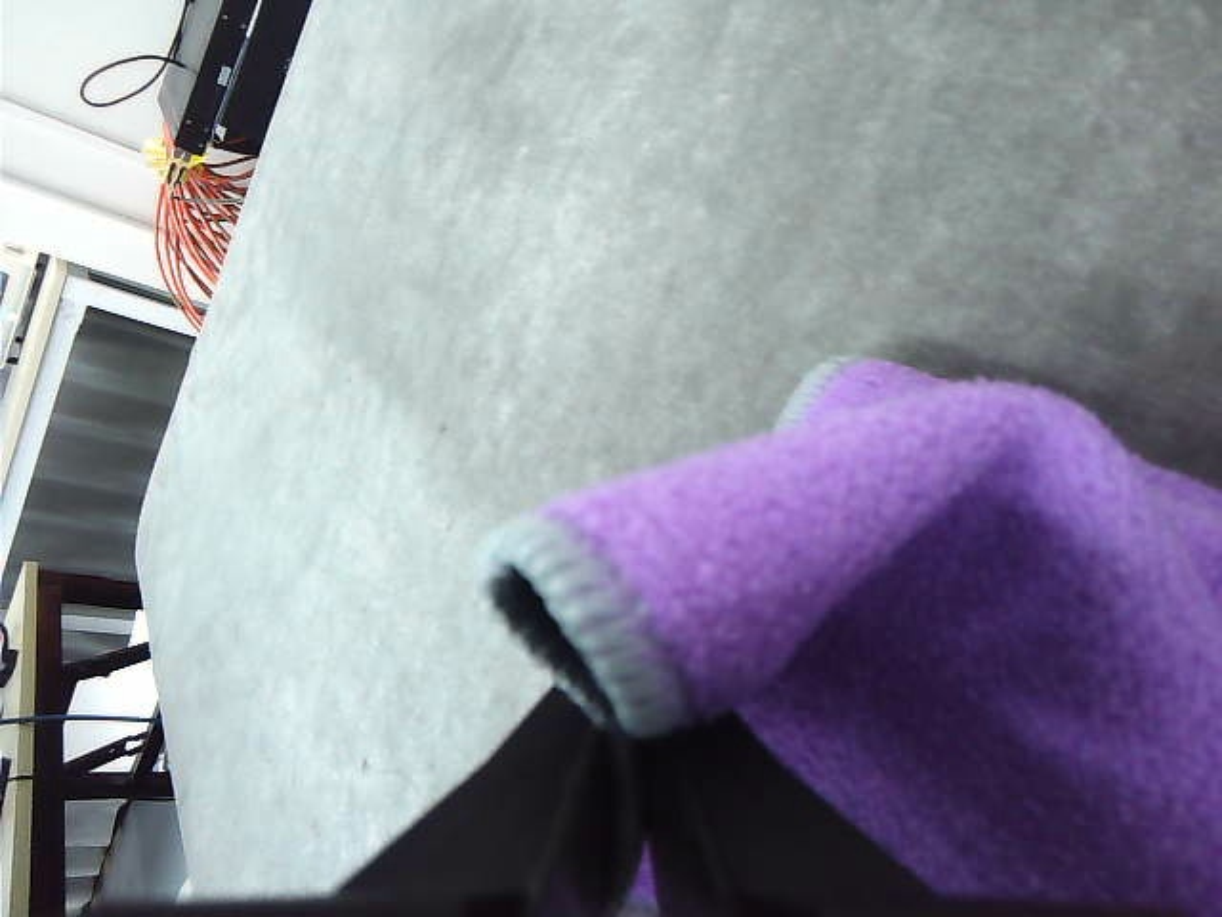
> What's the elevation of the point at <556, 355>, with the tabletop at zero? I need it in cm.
0.0
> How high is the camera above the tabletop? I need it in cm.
14.1
